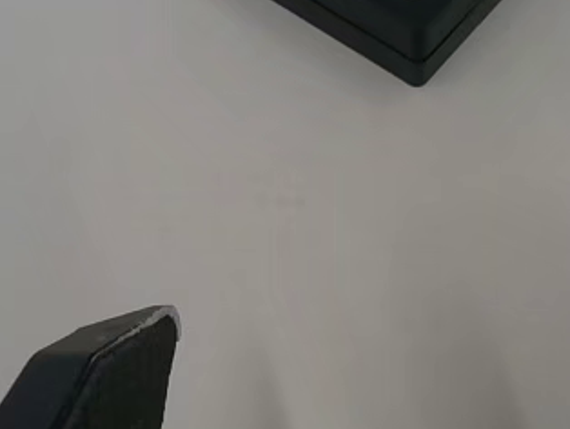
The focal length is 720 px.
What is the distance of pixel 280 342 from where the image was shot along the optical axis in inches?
5.61

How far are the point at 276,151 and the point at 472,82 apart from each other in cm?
4.8

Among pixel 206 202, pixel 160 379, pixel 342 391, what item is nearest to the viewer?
pixel 160 379

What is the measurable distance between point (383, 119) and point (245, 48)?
0.04 m

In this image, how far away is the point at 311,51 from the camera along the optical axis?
176 mm

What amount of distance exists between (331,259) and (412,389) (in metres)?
0.03

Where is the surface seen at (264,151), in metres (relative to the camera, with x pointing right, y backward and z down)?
(-0.004, -0.164, -0.014)

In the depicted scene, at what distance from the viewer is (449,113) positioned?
162mm

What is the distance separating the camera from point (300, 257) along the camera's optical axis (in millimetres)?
151

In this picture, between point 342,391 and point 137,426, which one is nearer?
point 137,426

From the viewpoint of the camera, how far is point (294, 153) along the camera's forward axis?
0.16 metres

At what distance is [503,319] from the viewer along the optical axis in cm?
13.7

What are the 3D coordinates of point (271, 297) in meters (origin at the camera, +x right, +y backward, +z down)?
(-0.003, -0.147, 0.017)

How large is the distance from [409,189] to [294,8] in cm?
5.7

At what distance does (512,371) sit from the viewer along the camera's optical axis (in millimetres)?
132

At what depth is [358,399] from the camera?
135mm

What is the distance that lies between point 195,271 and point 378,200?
0.04m

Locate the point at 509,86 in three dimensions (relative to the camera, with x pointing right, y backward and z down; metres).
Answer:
(0.052, -0.163, -0.030)

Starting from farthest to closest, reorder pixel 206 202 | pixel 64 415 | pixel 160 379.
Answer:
pixel 206 202 > pixel 160 379 > pixel 64 415

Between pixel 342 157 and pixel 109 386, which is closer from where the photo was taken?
pixel 109 386

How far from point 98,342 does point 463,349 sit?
0.258ft

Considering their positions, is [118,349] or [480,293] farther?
[480,293]

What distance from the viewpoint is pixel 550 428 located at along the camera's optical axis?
125 millimetres
